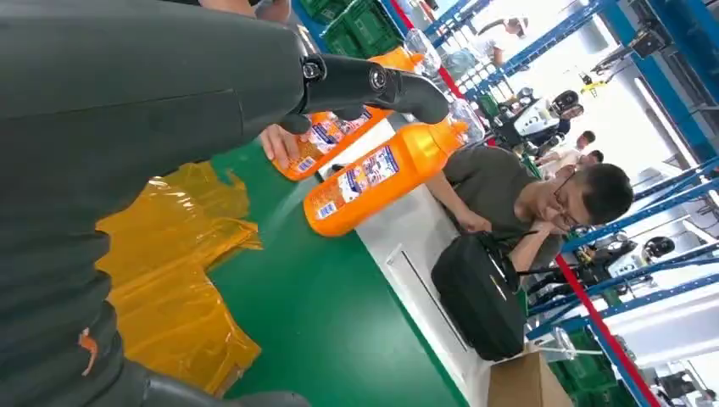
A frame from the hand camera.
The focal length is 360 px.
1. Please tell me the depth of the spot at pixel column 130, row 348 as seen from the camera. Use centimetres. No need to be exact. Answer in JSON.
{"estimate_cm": 31}
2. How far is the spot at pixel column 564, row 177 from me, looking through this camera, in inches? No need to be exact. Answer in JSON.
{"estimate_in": 42}
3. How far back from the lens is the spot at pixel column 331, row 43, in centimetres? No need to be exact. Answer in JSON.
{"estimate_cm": 246}
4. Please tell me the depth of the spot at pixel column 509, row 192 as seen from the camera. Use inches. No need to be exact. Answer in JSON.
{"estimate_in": 48}
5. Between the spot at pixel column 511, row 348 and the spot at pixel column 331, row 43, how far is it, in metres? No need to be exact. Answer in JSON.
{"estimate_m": 2.26}
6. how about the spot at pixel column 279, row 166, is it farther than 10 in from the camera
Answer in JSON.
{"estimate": true}
